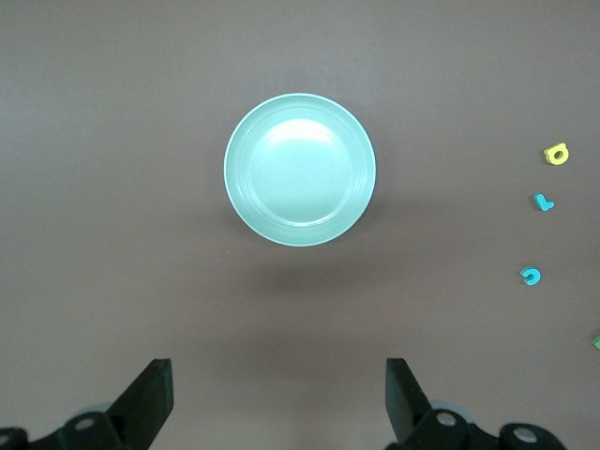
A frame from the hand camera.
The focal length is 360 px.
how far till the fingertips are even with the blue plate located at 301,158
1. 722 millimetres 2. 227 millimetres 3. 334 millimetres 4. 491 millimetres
3
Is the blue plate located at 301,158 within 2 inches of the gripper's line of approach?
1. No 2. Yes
1
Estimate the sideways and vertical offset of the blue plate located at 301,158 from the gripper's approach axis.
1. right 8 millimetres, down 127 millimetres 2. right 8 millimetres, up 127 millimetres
2
